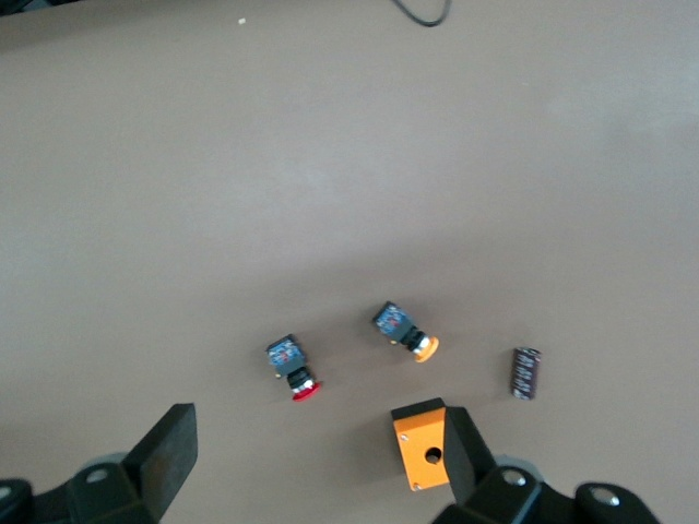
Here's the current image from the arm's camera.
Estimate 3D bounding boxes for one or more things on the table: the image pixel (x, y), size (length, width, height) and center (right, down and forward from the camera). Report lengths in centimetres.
1. small toy figure: [392, 321], [8.4, 3.8, 2.9], [6.9, 8.7, 53.4] cm
2. small toy figure: [286, 355], [7.8, 4.0, 3.1], [-7.1, 13.2, 53.3] cm
3. black battery: [525, 365], [6.4, 2.5, 2.8], [22.7, 14.4, 54.8] cm

